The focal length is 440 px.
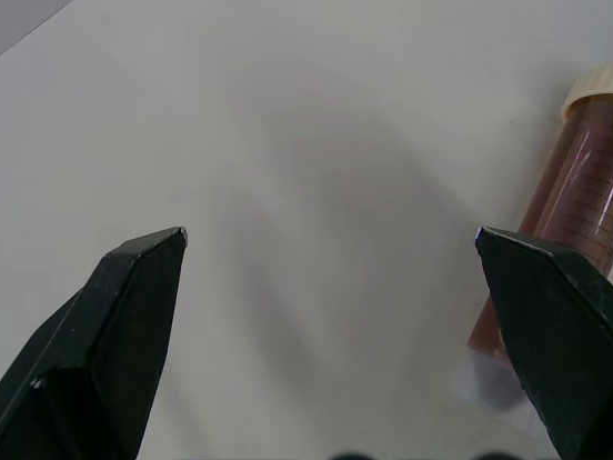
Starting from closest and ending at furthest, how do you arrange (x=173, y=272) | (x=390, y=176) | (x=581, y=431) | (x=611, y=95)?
(x=581, y=431)
(x=173, y=272)
(x=611, y=95)
(x=390, y=176)

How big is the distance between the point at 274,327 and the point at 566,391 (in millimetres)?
107

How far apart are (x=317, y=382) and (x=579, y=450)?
9.4 cm

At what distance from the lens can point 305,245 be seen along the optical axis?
6.70 inches

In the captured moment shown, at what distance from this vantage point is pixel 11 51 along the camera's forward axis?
267 mm

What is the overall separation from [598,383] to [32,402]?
7.9 cm

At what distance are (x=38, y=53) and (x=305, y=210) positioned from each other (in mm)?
209

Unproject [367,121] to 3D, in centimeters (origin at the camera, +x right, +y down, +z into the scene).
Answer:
(2.5, -4.5, 18.0)

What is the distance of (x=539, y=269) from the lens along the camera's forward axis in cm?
7.8

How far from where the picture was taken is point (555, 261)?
7.5 centimetres

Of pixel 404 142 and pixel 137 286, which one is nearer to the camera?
pixel 137 286

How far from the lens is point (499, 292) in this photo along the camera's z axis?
9.4cm

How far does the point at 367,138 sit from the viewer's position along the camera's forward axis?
0.18 meters

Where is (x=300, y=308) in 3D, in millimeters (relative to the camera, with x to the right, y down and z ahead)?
(-2, 29, 163)

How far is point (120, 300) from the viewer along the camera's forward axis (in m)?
0.07

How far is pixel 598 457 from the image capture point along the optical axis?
6.7 cm

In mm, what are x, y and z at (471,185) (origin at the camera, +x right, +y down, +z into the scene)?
(60, -16, 161)

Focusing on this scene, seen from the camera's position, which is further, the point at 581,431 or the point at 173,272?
the point at 173,272

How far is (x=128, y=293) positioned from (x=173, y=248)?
0.03 meters

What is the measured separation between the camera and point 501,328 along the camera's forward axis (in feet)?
0.30

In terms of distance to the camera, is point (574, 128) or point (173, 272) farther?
point (574, 128)

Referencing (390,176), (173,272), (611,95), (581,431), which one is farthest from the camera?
(390,176)
